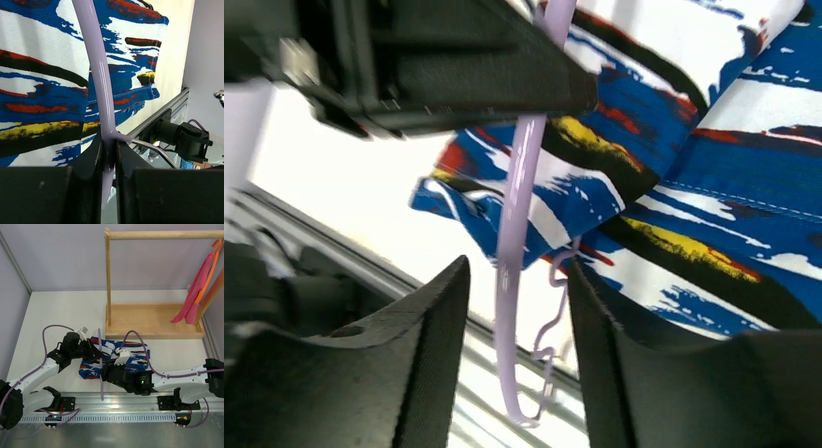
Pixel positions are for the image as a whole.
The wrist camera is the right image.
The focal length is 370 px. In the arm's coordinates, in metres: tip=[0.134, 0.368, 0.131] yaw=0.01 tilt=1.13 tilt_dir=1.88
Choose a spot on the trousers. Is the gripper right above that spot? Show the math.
Trousers: pixel (710, 169)
Going straight down, the gripper lands at: (517, 267)
Gap right in the image ≈ 0.067 m
Gap up in the image ≈ 0.057 m
Image right, in the arm's axes = (cos(yaw), sin(yaw)) = (cos(0.01), sin(0.01)) = (1.000, 0.010)
Image up, in the arm's axes = (-sin(yaw), cos(yaw)) = (-0.010, 1.000)
Move = gap right × image right + gap up × image up = 0.067 × (1.000, 0.010) + 0.057 × (-0.010, 1.000) = (0.066, 0.058) m
Target = tip + move = (0.134, 0.368) + (0.066, 0.058) = (0.200, 0.426) m
Length of the move = √(0.066² + 0.058²) = 0.088 m
Lined up (within 0.02 m)? 0.088 ≥ 0.02, so no
